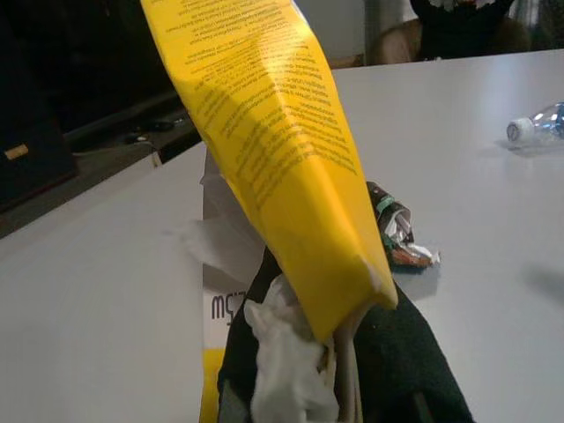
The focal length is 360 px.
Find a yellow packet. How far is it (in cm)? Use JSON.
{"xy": [245, 63], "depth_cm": 8.7}
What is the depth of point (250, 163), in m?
0.073
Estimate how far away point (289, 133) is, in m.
0.070
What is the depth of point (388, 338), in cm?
6.3
